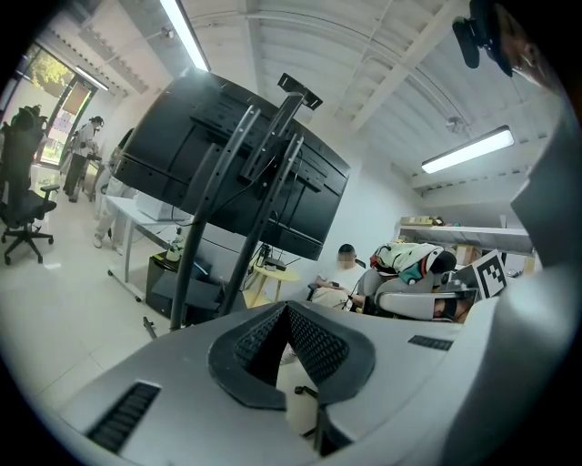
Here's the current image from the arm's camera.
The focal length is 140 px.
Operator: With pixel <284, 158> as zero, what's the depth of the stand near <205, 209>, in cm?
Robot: -9.3 centimetres
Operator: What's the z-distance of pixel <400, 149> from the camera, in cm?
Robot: 175.9 centimetres
